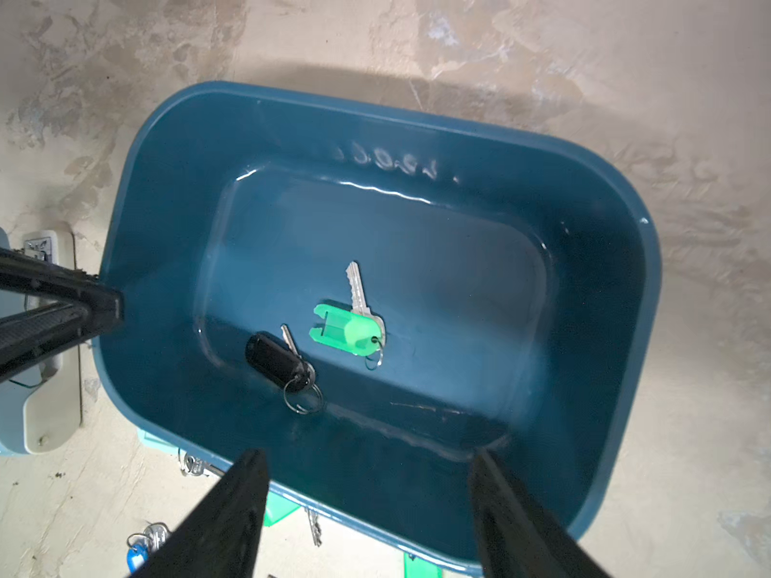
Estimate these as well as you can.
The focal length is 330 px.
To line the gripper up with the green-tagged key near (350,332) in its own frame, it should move 1.3 cm to the left and 2.6 cm down.
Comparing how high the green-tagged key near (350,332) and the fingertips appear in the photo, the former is higher.
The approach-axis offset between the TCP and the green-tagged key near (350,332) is 10.7 cm.
